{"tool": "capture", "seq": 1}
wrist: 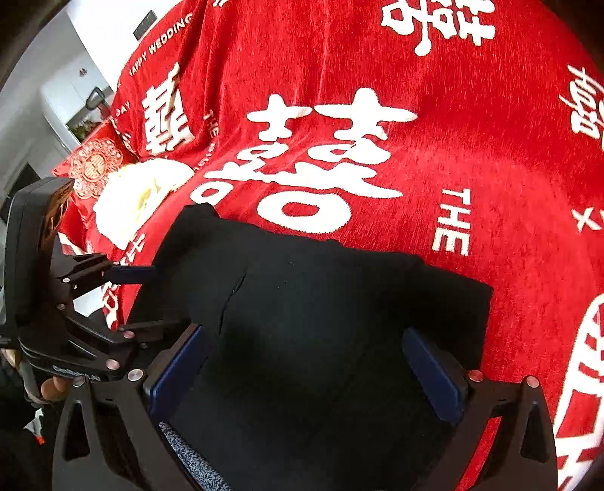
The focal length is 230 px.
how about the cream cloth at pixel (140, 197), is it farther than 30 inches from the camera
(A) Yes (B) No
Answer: (B)
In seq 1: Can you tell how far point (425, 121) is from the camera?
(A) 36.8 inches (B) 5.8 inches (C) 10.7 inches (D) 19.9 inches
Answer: (C)
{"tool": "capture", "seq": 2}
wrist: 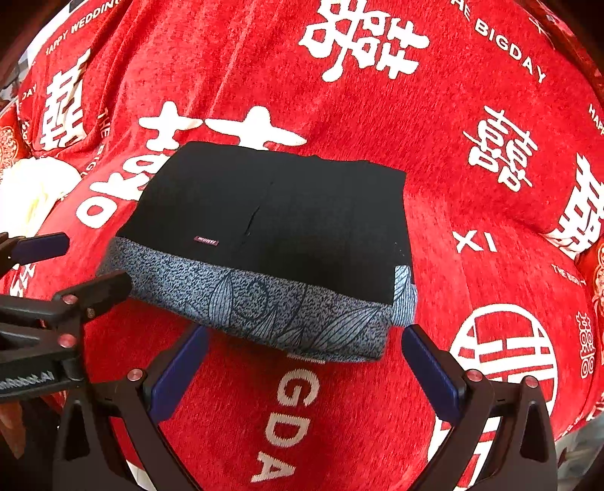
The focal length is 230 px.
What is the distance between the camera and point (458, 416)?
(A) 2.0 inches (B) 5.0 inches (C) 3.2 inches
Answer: (A)
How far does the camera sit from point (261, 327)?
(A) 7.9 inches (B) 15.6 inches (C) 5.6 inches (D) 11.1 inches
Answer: (C)
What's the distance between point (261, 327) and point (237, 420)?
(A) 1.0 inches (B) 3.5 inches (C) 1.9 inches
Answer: (B)
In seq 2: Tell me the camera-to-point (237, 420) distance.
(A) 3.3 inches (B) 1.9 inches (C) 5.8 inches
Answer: (C)
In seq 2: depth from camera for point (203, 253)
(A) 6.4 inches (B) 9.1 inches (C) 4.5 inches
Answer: (A)
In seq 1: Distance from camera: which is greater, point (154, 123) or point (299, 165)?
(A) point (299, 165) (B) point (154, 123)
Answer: (B)
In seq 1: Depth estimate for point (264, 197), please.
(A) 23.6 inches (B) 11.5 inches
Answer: (B)
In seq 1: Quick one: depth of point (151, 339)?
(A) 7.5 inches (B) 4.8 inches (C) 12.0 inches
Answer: (B)
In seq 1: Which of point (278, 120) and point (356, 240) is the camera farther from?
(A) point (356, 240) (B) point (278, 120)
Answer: (B)
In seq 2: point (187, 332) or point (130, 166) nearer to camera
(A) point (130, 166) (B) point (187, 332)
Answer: (B)
